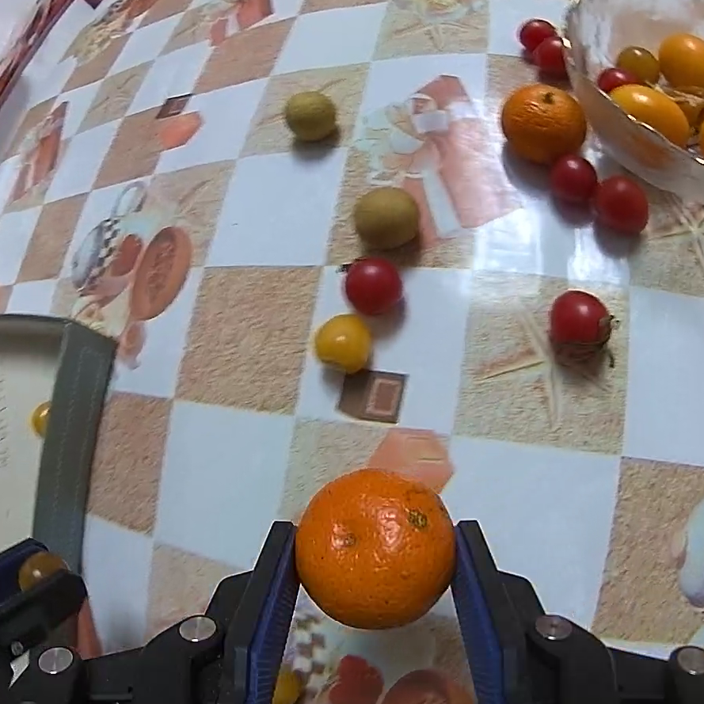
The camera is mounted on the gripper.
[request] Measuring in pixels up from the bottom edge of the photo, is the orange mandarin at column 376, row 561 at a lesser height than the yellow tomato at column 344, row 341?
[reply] yes
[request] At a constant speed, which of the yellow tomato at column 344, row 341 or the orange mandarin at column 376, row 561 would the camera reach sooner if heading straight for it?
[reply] the orange mandarin
